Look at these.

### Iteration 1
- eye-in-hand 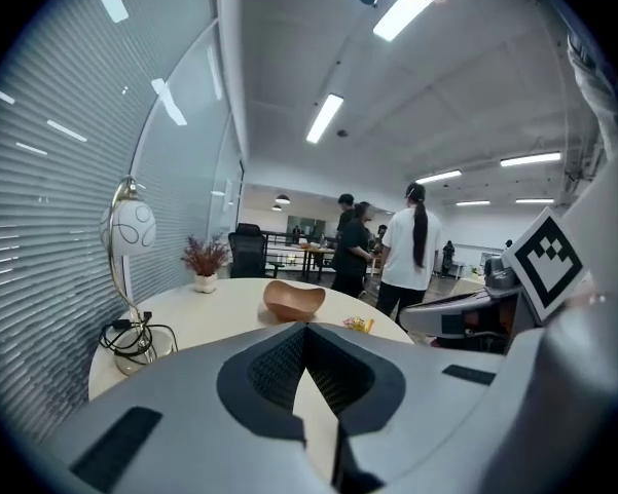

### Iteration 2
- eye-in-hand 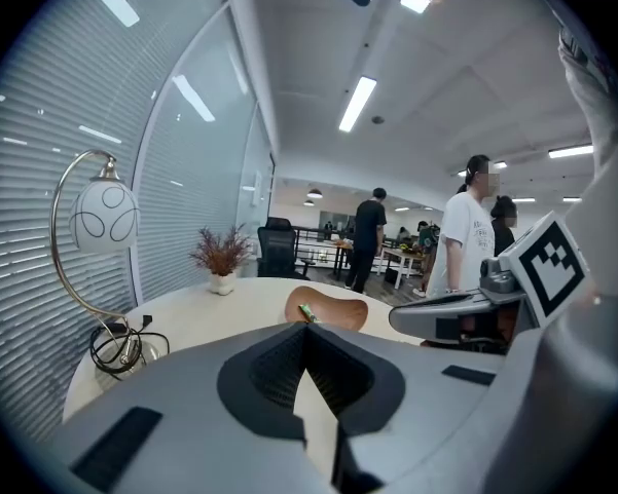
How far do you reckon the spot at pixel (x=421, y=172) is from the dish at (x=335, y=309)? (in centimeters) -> Approx. 453 centimeters.
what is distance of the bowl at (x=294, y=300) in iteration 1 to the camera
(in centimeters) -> Approx. 62 centimeters.
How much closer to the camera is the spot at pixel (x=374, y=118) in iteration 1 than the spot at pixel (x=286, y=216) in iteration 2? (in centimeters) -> 150 centimeters.
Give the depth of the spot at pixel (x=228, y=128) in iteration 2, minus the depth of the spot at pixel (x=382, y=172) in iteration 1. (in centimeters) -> -304 centimeters.
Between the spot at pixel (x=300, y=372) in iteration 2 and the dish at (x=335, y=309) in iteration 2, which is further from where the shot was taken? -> The dish at (x=335, y=309) in iteration 2.
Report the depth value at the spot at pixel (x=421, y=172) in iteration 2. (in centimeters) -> Approx. 331 centimeters.
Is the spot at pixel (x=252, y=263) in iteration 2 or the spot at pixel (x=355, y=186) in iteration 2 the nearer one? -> The spot at pixel (x=252, y=263) in iteration 2.
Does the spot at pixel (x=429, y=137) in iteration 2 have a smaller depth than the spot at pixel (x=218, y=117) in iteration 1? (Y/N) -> N.
